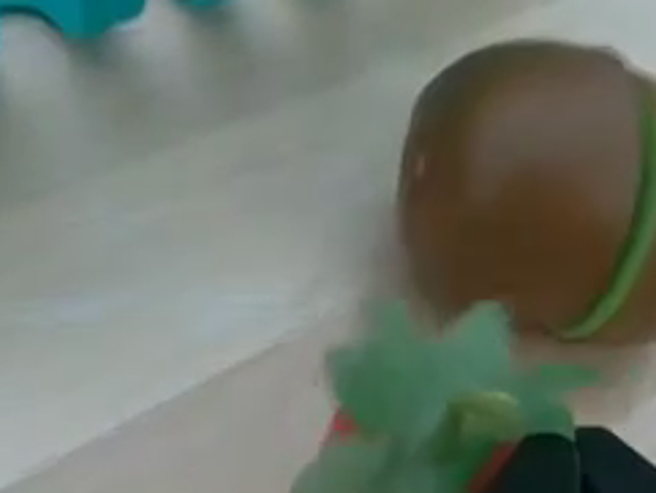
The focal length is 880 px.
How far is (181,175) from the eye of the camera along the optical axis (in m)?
0.180

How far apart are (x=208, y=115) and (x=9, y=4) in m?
0.040

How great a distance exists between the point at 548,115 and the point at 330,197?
55 millimetres

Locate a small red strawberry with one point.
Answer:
(415, 434)

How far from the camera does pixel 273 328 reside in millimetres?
165

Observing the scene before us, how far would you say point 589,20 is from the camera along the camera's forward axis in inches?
8.68

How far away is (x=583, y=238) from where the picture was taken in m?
0.138

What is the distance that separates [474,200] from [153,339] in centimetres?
6.2

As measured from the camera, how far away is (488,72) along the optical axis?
5.82 inches

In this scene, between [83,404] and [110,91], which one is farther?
[110,91]

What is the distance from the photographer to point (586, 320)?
0.483 ft

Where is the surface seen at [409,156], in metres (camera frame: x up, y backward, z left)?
(0.015, -0.153, -0.015)

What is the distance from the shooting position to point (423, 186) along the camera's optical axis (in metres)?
0.147

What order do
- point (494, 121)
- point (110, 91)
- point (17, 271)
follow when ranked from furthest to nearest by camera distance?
1. point (110, 91)
2. point (17, 271)
3. point (494, 121)

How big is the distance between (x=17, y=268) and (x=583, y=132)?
0.328ft

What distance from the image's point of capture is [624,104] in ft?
0.457

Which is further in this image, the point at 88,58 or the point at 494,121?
the point at 88,58

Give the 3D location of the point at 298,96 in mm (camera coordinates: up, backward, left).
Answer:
(31, -194, 5)
